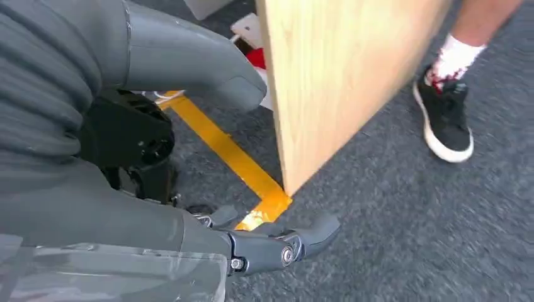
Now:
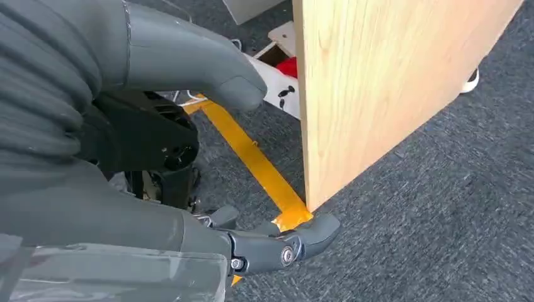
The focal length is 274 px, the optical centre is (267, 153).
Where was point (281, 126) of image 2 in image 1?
[253, 117]
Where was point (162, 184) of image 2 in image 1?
[142, 181]
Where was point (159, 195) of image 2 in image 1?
[139, 192]
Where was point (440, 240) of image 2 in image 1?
[410, 208]
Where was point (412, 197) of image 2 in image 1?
[382, 172]
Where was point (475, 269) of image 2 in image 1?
[442, 229]
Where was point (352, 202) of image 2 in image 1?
[327, 183]
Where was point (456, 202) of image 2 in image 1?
[421, 172]
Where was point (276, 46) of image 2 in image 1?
[240, 38]
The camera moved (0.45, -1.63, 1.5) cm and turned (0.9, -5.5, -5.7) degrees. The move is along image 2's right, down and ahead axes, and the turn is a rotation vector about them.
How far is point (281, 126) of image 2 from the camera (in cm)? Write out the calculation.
Same point in image 1: (253, 117)
Lens distortion: small
Without the rotation = (253, 117) rotated by (-0.9, 5.5, 5.7) degrees = (283, 121)
Disparity in y = 121 - 126 = -5 px, too small to triangulate
Estimated depth ≈ 87.3 cm
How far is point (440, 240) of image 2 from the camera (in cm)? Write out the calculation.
Same point in image 1: (410, 208)
Lens distortion: small
Without the rotation = (410, 208) rotated by (-0.9, 5.5, 5.7) degrees = (439, 232)
Disparity in y = 232 - 240 = -8 px, too small to triangulate
Estimated depth ≈ 63.1 cm
